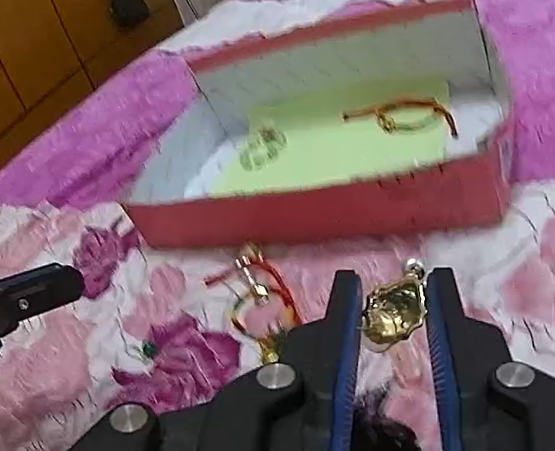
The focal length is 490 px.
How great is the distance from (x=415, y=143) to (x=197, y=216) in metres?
0.17

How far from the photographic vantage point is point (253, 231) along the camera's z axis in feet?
1.05

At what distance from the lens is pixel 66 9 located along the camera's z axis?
1935mm

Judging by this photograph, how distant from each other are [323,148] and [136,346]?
0.21m

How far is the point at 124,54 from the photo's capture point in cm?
224.7

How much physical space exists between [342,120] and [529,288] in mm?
244

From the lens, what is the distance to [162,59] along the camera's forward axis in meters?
0.82

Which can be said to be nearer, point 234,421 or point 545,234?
point 234,421

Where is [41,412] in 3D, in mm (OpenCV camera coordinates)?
(-164, 127, 285)

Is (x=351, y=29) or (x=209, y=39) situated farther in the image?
(x=209, y=39)

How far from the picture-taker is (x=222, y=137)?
48.4cm

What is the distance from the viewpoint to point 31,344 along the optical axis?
0.35m

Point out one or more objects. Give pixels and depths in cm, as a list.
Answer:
- gold leaf-shaped pendant [393,313]: 12.0 cm

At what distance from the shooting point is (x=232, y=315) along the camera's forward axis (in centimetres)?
29.0

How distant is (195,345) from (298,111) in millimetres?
239

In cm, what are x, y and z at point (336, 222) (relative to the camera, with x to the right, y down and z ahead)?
(3.5, -0.2, 29.1)

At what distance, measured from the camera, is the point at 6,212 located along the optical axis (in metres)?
0.57

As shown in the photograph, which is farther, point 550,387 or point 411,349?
point 411,349
